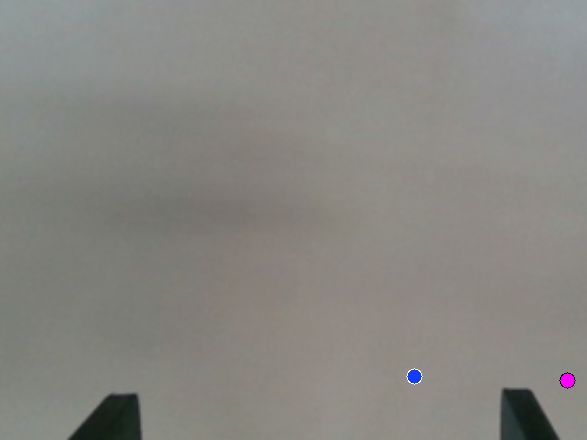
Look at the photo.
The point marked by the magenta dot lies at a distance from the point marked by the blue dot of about 16 centimeters.
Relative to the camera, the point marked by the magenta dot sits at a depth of 64 centimeters.
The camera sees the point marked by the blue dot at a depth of 67 centimeters.
